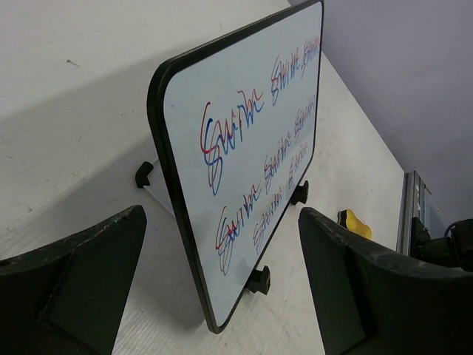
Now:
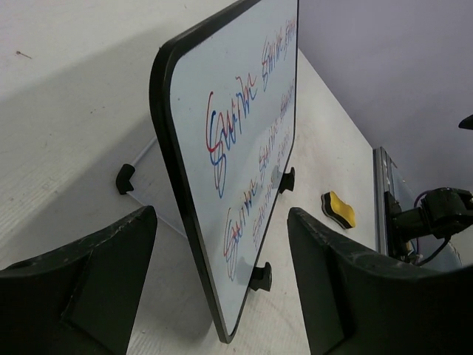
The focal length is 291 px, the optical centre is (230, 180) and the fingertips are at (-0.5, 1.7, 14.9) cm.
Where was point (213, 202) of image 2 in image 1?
[205, 198]
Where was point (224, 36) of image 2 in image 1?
[226, 56]
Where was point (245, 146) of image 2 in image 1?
[247, 153]
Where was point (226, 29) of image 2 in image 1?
[230, 49]
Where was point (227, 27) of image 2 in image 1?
[231, 48]
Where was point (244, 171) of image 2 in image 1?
[244, 175]
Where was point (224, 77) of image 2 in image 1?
[224, 90]
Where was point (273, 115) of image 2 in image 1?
[284, 128]
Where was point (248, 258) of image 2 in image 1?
[249, 261]
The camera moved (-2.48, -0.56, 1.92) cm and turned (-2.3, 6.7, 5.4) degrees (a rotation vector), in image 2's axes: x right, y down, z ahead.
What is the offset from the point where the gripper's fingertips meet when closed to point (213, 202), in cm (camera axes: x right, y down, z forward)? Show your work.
In image 1: (205, 198)
Lens distortion: small
Without the rotation = (205, 198) rotated by (2.3, -6.7, -5.4) degrees = (172, 190)
Parallax in x = 172 - 213 = -41 px
Pixels from centre = 172 - 230 = -58 px
Depth = (focal length × move right - pixels from centre × move ahead) / parallax = (291 × (-2.48) - (-58) × 1.92) / (-41) = (-721.68 - (-111.36)) / (-41) = -610.32 / (-41) = 14.9 cm
Right of the camera = (x - centre x) × depth / focal length = (213 - 230) × 14.9 / 291 = -0.9 cm
Down from the camera = (y - centre y) × depth / focal length = (202 - 180) × 14.9 / 291 = 1.1 cm
From the fingertips = (right, down, depth) - fingertips = (-0.9, 1.1, 14.9) - (-0.5, 1.7, 14.9) = (-0.4, -0.6, 0.0) cm
If I closed now, would that point be between the fingertips? yes
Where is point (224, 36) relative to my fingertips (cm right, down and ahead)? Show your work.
In image 1: (226, 56)
Lens distortion: small
Without the rotation = (226, 56) rotated by (2.3, -6.7, -5.4) degrees = (179, 43)
Parallax in x = 179 - 224 = -45 px
Pixels from centre = 179 - 230 = -51 px
Depth = (focal length × move right - pixels from centre × move ahead) / parallax = (291 × (-2.48) - (-51) × 1.92) / (-45) = (-721.68 - (-97.92)) / (-45) = -623.76 / (-45) = 13.9 cm
Right of the camera = (x - centre x) × depth / focal length = (224 - 230) × 13.9 / 291 = -0.3 cm
Down from the camera = (y - centre y) × depth / focal length = (36 - 180) × 13.9 / 291 = -6.9 cm
From the fingertips = (right, down, depth) - fingertips = (-0.3, -6.9, 13.9) - (-0.5, 1.7, 14.9) = (0.2, -8.6, -1.0) cm
If I closed now, would that point be between the fingertips? no
